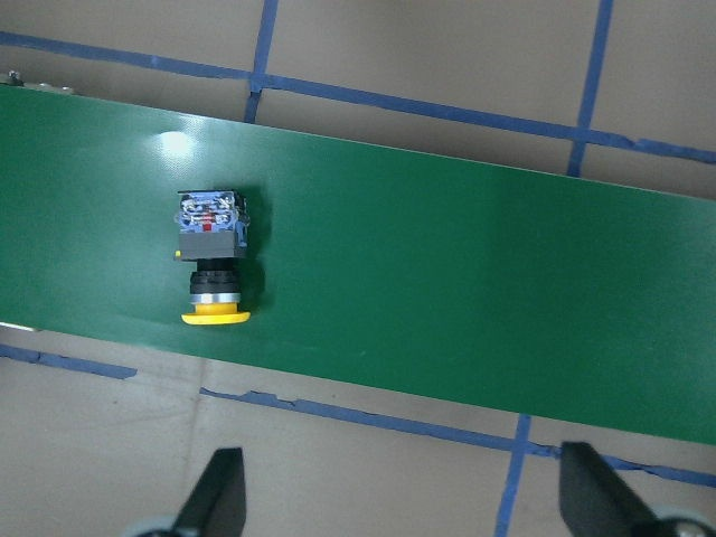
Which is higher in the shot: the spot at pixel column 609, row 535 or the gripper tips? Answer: the gripper tips
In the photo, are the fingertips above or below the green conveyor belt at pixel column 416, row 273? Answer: below
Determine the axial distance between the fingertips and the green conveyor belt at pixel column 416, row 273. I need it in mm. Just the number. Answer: 171
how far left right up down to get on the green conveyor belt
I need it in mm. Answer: right 22, then up 38
